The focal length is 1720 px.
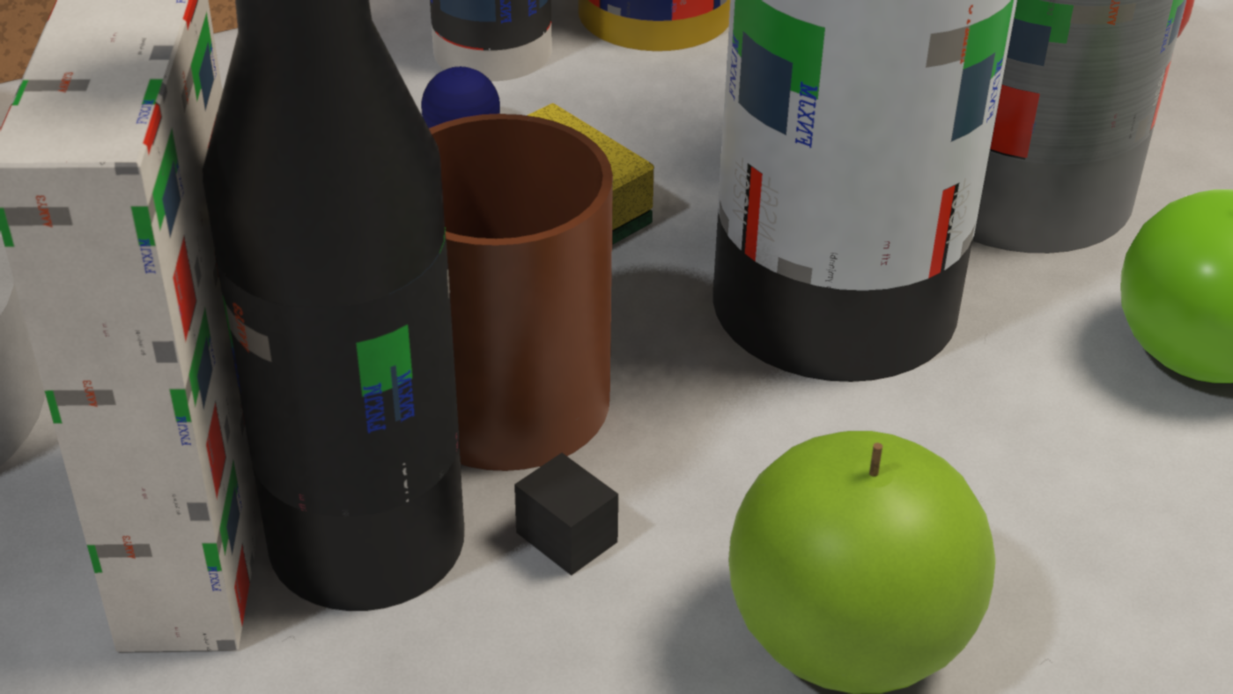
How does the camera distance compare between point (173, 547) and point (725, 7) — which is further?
point (725, 7)

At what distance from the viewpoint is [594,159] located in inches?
20.78

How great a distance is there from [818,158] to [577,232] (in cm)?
8.3

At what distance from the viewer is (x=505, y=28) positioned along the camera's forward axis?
2.334ft

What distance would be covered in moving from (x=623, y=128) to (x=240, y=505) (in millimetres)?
268

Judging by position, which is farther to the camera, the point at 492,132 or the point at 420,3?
the point at 420,3

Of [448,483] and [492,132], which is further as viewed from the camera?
[492,132]

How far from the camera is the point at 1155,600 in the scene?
512 millimetres

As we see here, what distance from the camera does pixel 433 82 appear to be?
2.211 ft

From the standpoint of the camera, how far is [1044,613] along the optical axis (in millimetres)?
507

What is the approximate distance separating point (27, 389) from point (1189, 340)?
14.80 inches

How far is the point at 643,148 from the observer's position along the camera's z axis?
0.69 m

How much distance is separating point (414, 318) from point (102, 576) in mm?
115

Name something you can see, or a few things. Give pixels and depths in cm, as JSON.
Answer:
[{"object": "ball", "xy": [458, 96], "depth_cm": 66.7}]

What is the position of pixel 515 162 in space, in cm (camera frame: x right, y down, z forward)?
(-3.2, -5.9, 55.1)

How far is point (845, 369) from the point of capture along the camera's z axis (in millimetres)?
581

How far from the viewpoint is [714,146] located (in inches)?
27.23

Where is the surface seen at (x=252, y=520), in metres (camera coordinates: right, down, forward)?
(-0.109, 0.052, 0.517)
